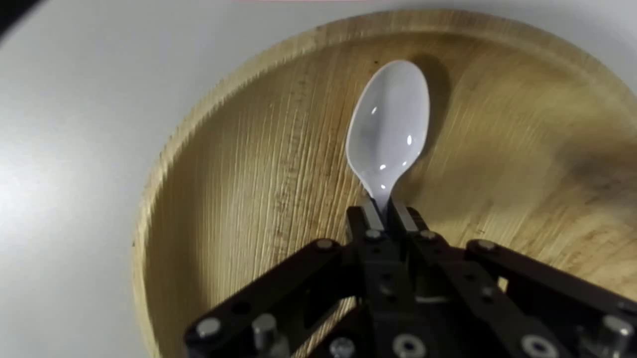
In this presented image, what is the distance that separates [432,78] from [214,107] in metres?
0.095

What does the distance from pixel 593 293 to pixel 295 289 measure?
8.4 cm

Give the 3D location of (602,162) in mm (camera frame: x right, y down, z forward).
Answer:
(131, -7, 154)

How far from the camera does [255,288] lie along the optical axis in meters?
0.097

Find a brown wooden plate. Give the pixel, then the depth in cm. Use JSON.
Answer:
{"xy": [239, 189], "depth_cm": 17.2}

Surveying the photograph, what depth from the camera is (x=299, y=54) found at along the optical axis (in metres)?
0.132

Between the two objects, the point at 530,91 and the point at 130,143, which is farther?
the point at 130,143

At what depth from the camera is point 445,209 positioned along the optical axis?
0.171m

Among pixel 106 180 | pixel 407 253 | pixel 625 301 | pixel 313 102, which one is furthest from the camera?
pixel 106 180

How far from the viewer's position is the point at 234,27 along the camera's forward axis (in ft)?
0.515

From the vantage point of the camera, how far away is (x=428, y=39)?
0.133 meters

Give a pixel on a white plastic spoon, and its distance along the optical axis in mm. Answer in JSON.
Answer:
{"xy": [390, 124], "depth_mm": 154}

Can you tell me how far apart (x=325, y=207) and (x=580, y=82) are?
118mm

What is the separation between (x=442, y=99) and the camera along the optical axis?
15.4 cm

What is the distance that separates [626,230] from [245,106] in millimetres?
191

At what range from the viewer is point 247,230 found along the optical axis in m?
0.179

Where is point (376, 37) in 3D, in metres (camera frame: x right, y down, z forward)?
(0.024, -0.054, 0.130)

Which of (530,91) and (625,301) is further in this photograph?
(530,91)

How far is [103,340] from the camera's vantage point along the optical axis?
0.672ft
